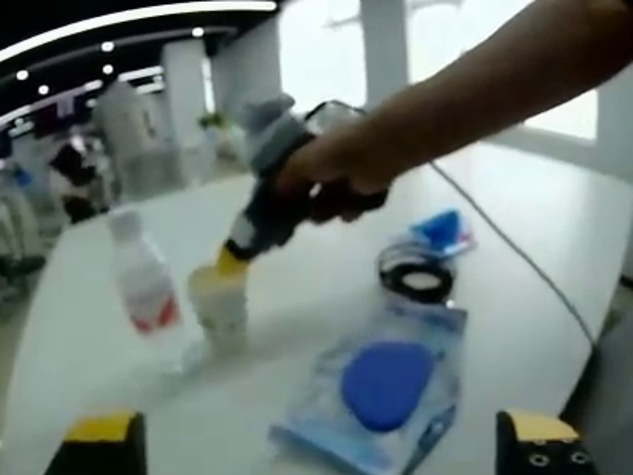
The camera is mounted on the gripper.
### With the paper cup in the right hand and the blue tissue pack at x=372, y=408 in the left, each pinched across its width, which hand has the larger gap between its fingers, left arm or right arm?
left arm

### In pixel coordinates, is x of the blue tissue pack minus x of the paper cup negative or positive?
positive

### If a marble started at the paper cup and rolled straight toward the left edge of the photo, would it cross the photo's centre line?
no

### If a claw at its widest opening fit the blue tissue pack with no room to spare, could it pick up the paper cup?
yes

